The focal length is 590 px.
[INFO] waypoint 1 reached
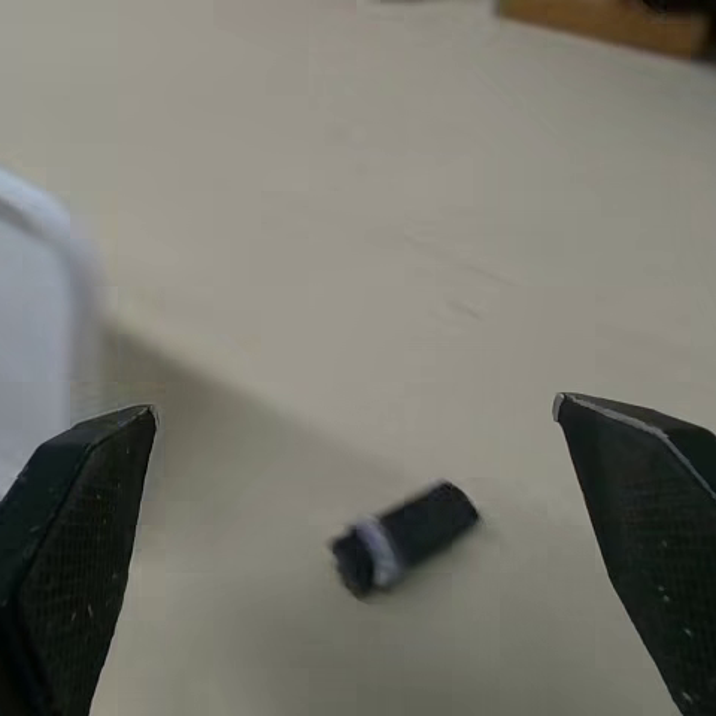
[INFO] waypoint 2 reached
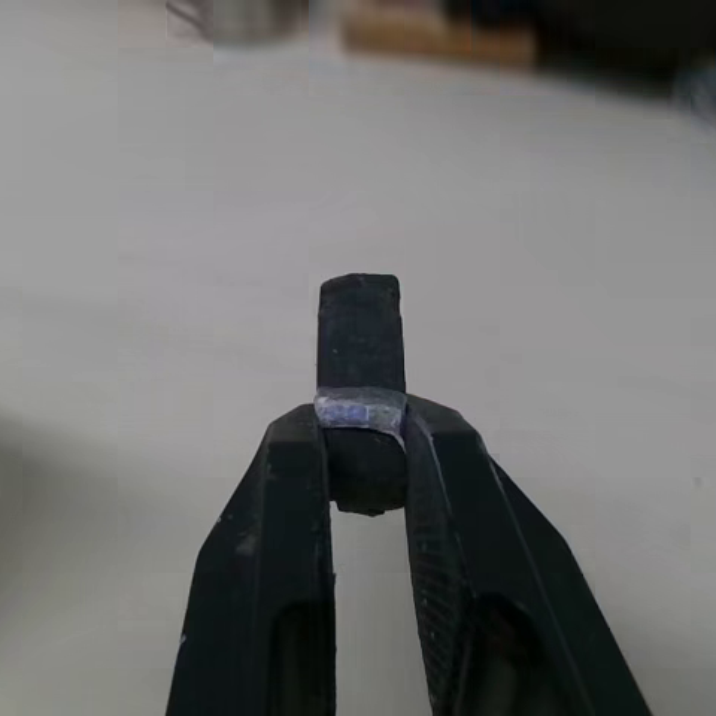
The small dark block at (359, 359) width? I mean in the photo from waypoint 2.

I'd estimate 1.4 cm.

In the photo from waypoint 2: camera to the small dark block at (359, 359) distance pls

I'd estimate 9.8 cm.

